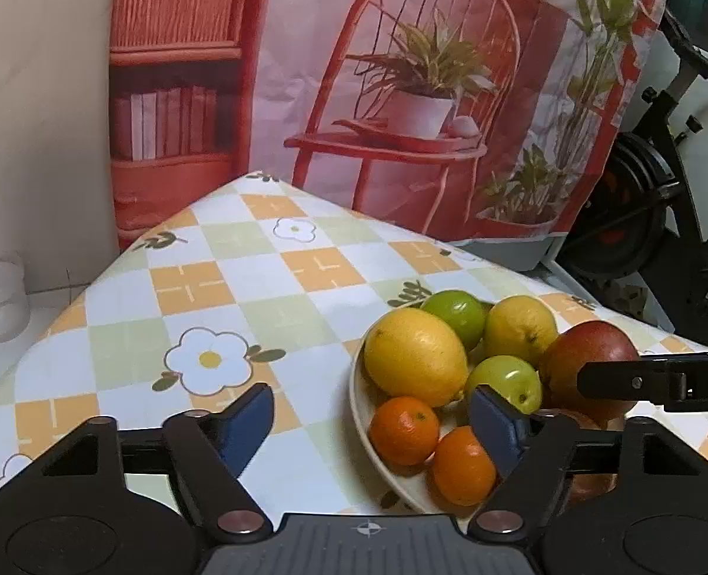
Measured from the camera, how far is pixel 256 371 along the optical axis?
0.886ft

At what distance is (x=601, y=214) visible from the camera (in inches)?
48.82

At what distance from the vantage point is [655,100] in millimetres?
1009

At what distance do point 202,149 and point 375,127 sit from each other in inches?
12.14

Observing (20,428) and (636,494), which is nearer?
(636,494)

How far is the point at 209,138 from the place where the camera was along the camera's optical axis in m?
0.613

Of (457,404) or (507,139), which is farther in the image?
(507,139)

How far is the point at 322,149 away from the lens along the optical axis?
73.5cm

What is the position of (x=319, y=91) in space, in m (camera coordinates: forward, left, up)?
(0.659, 0.057, 0.315)

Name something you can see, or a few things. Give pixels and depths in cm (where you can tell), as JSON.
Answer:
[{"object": "red apple", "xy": [582, 356]}, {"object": "printed backdrop", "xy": [408, 66], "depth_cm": 69.3}, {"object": "exercise bike", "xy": [672, 219], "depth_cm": 108.1}]

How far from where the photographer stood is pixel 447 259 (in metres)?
0.432

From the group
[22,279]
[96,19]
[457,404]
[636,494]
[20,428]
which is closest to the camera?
[636,494]

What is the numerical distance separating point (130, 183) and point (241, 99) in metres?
0.210

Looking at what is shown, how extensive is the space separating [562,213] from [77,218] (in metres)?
1.296

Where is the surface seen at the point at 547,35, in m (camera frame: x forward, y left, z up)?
(0.762, -0.408, 0.539)

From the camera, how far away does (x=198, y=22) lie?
19.37 inches

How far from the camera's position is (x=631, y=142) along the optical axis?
1.108 meters

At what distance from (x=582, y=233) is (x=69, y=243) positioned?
149.5cm
